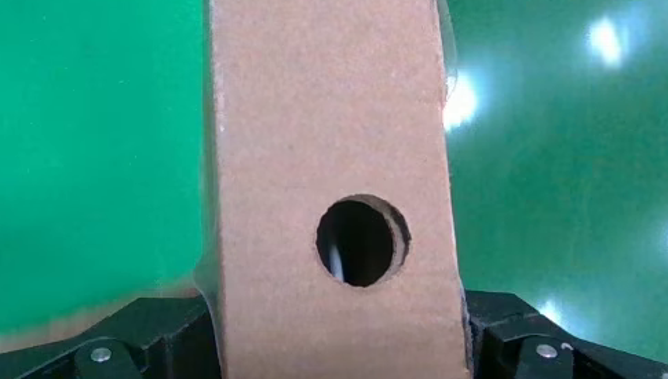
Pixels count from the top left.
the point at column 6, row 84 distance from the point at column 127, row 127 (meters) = 0.12
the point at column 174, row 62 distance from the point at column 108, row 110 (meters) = 0.09
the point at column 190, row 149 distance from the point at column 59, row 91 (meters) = 0.14
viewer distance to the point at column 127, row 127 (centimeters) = 60
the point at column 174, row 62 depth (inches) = 25
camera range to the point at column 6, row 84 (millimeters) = 564
